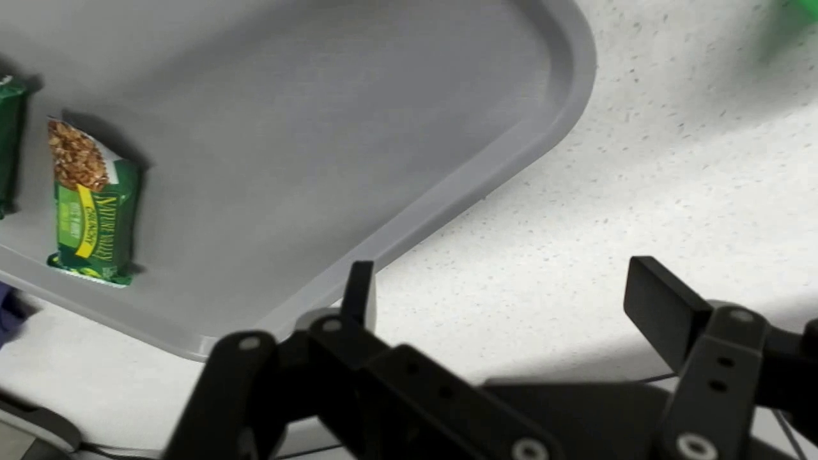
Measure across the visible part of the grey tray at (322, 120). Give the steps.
True size ≈ 31.7 cm
Opposite edges: (20, 179), (507, 179)
Size in the image = 507 - 20 = 487 px
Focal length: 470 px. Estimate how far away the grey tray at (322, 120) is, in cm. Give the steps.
Depth = focal length × true size / size in the image = 470 × 31.7 / 487 = 30.6 cm
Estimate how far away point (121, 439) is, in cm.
56.9
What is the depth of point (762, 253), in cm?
35.4
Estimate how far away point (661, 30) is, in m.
0.24
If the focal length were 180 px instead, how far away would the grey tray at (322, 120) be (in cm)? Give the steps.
Depth = focal length × true size / size in the image = 180 × 31.7 / 487 = 11.7 cm
